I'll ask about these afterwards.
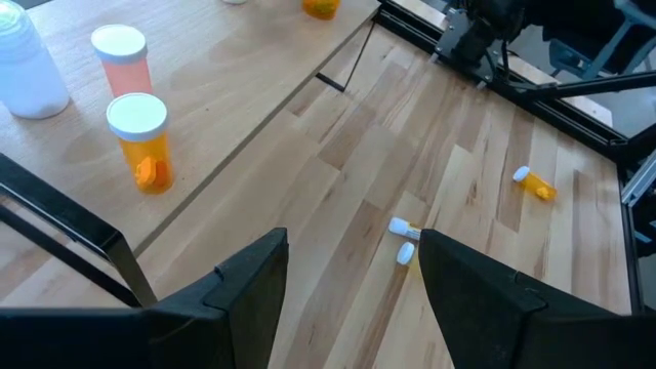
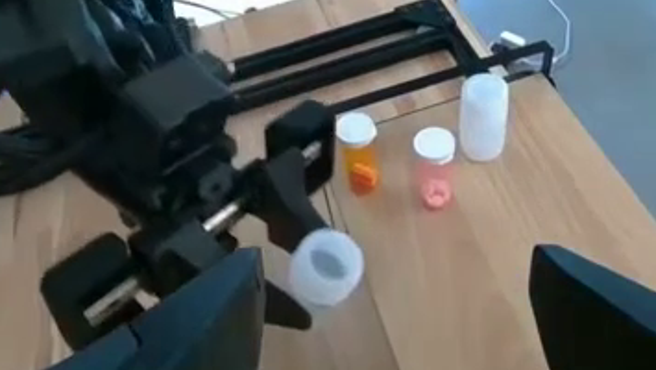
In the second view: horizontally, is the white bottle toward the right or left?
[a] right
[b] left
[a]
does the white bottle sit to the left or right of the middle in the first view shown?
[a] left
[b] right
[a]
